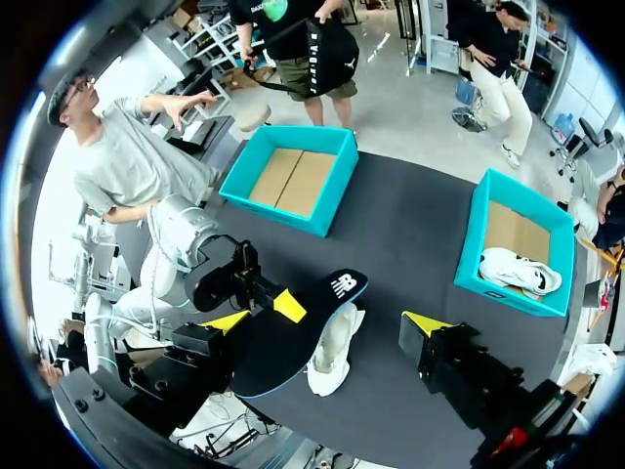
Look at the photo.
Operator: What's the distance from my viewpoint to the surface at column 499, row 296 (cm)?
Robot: It's about 36.6 cm away.
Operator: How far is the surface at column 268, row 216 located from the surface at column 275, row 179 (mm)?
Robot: Somewhere around 163 mm.
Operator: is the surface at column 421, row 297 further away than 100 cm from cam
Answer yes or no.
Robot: No.
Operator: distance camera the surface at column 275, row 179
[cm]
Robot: Around 72.3 cm.
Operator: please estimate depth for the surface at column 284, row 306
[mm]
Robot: About 241 mm from the camera.
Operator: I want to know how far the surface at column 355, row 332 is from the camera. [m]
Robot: Roughly 0.514 m from the viewpoint.
